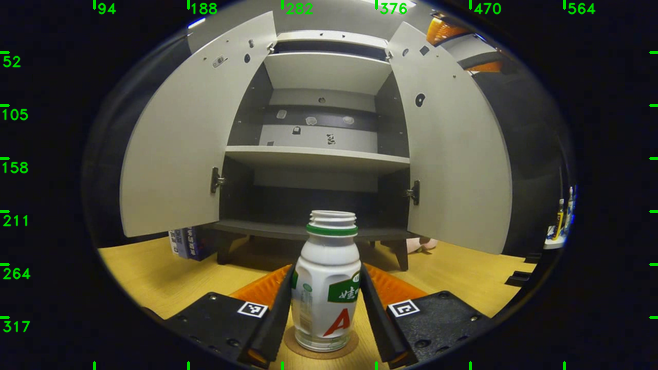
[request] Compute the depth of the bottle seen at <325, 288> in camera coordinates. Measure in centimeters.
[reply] 9.5 centimetres
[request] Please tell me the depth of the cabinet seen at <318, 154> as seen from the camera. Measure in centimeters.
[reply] 37.2 centimetres
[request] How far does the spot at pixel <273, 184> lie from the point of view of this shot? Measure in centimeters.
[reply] 59.3 centimetres
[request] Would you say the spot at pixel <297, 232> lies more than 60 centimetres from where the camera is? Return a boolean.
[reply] false
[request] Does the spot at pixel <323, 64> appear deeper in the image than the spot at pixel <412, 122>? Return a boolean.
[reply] true
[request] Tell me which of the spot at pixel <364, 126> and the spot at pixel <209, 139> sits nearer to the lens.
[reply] the spot at pixel <209, 139>
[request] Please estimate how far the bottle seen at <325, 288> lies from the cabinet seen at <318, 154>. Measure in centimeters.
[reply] 32.3 centimetres
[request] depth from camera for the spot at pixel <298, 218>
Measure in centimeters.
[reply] 55.5 centimetres
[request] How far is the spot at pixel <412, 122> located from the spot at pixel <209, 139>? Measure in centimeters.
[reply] 48.4 centimetres
